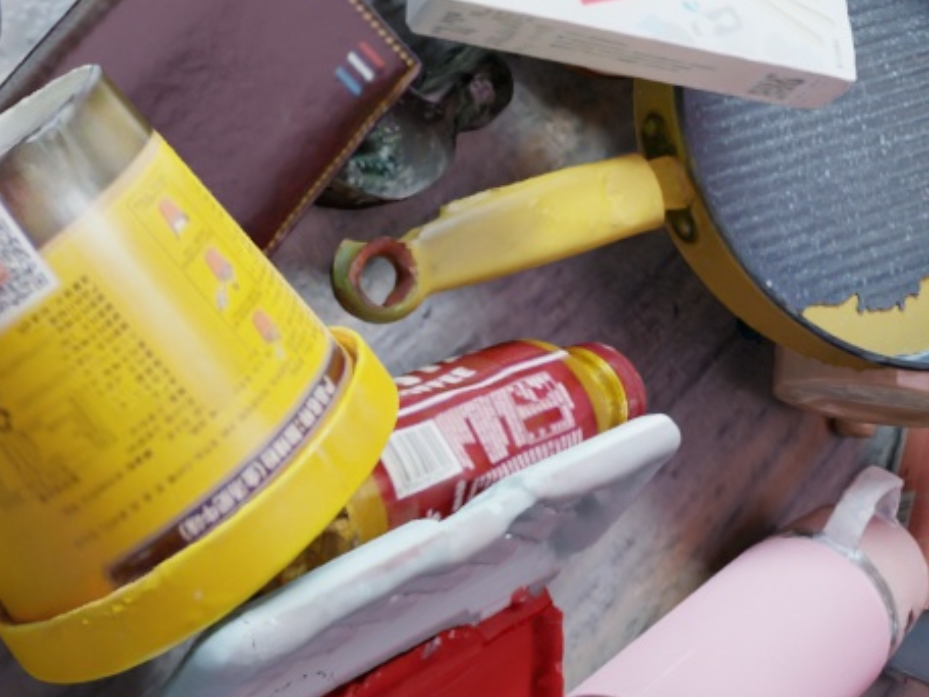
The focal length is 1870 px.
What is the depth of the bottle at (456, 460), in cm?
60.1
